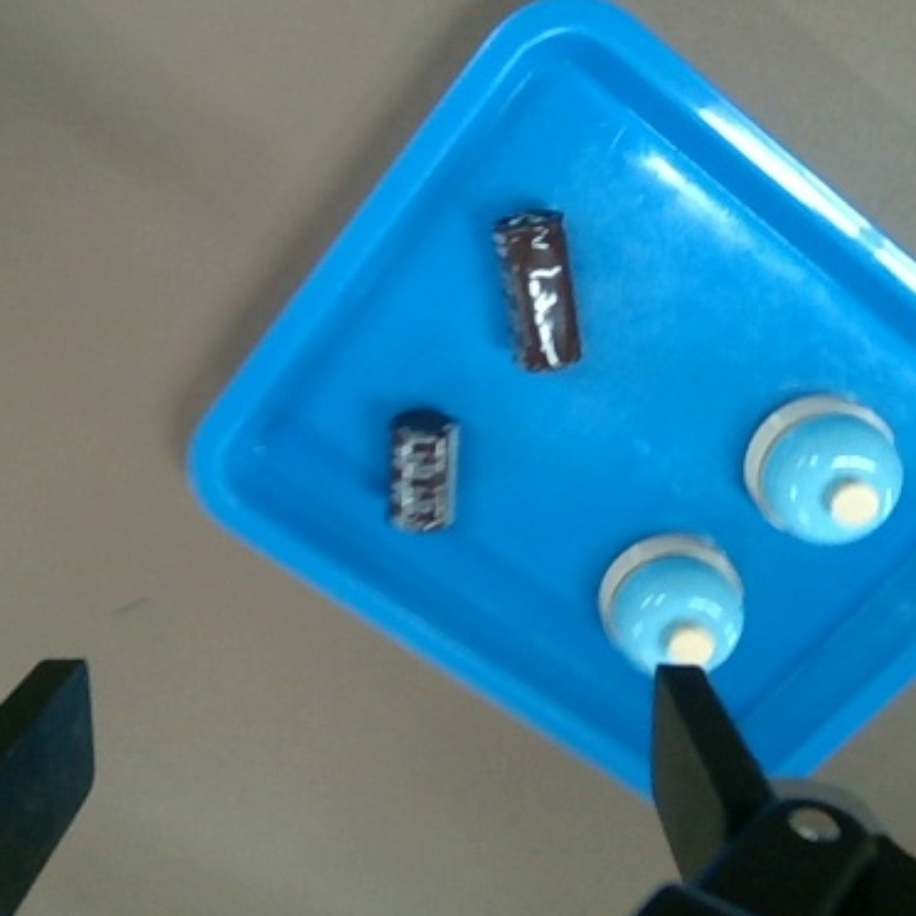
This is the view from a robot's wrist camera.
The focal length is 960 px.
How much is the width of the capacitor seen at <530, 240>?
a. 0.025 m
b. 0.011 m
a.
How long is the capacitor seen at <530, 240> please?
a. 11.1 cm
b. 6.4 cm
b.
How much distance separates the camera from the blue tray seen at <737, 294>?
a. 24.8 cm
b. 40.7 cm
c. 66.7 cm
b.
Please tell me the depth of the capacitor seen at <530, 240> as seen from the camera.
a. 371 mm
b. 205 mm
a.
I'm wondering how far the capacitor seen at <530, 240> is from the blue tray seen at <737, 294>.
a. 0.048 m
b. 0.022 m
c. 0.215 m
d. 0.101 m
d.
